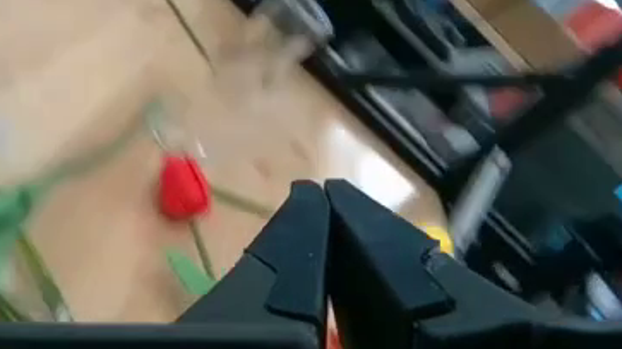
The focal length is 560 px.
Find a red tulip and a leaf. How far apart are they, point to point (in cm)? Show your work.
Red tulip: pixel (184, 185), depth ≈ 35.0 cm
Leaf: pixel (187, 269), depth ≈ 33.9 cm
Offset across the image ≈ 5.0 cm
Depth offset = 35.0 - 33.9 = 1.1 cm
Straight-line distance = sqrt(offset across the image^2 + depth offset^2) = sqrt(5.0^2 + 1.1^2) = 5.1 cm
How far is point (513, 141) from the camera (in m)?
0.794
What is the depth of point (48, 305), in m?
0.262
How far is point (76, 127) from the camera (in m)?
0.356
